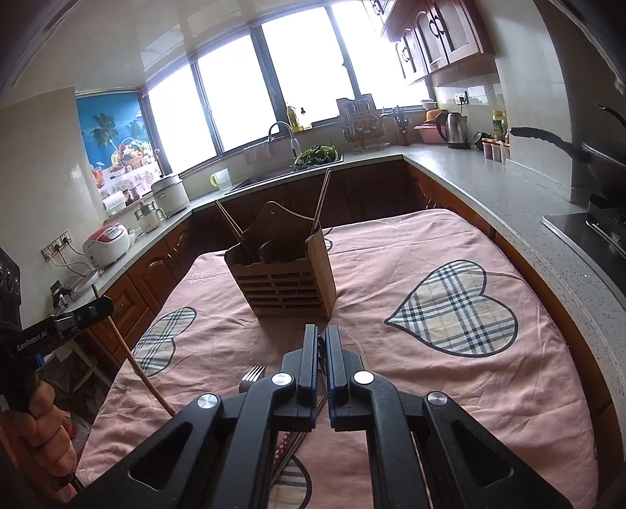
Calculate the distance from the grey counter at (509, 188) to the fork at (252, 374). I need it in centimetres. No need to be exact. 77
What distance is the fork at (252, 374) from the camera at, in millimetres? 315
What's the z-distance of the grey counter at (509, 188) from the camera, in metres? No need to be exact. 0.50
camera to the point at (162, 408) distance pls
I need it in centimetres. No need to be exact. 28
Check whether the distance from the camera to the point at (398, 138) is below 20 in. nope
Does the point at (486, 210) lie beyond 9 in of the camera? yep
